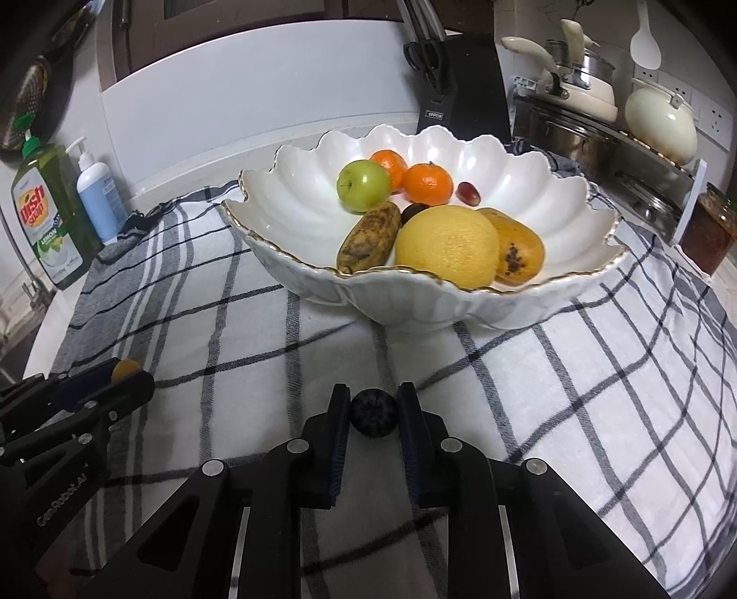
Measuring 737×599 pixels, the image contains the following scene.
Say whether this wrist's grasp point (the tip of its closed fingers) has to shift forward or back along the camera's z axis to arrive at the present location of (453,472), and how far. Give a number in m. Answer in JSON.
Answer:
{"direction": "back", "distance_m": 0.062}

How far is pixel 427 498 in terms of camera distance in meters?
0.062

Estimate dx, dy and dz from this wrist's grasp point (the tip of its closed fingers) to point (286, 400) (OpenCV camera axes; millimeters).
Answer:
(-46, 7, 9)

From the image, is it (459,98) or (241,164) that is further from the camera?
(241,164)

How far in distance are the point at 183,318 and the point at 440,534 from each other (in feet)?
0.697

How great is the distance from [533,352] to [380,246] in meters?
0.114

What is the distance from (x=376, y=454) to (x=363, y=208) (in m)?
0.193

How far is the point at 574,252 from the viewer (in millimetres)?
164

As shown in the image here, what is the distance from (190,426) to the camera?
0.125 m

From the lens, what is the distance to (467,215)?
139 mm

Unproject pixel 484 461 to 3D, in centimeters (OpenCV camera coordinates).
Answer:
(3.0, 3.9, 6.5)

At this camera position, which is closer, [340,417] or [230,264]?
[340,417]

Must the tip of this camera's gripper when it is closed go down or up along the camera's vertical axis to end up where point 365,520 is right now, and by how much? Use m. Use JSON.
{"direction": "down", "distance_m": 0.050}

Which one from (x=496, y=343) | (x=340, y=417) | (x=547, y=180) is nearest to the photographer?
(x=340, y=417)

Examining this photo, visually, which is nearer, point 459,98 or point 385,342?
point 385,342

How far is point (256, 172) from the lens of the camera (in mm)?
196

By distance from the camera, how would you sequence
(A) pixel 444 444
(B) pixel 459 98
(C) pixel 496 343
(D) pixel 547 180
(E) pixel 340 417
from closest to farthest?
(A) pixel 444 444
(E) pixel 340 417
(C) pixel 496 343
(D) pixel 547 180
(B) pixel 459 98

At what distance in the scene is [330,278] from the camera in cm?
10.8

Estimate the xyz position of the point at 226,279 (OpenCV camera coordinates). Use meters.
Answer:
(-0.117, -0.030, 0.206)

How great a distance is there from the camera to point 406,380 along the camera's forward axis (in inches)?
5.68

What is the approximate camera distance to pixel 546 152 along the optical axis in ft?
1.211

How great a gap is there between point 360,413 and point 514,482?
2.69 inches

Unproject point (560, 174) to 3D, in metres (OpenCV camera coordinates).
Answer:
(0.314, -0.237, 0.355)

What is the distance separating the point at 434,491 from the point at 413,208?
19.5 centimetres

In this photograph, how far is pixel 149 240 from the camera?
10.84 inches

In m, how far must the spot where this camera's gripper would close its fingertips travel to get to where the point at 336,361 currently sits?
0.035

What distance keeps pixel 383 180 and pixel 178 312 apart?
0.198 metres
